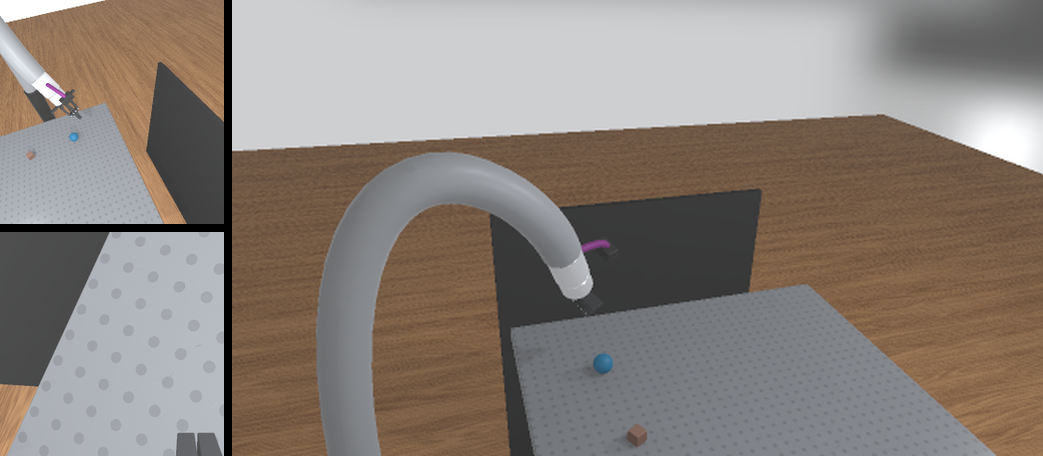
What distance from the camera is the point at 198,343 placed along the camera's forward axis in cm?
25.0

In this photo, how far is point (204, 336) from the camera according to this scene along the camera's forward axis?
0.249m

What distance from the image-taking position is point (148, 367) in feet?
0.860

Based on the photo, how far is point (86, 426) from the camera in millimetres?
275

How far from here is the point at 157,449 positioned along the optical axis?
9.86 inches

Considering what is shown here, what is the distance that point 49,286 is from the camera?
747 mm

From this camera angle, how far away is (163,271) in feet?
0.882

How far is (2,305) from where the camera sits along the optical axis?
0.663 m

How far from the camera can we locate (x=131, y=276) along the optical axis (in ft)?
0.916
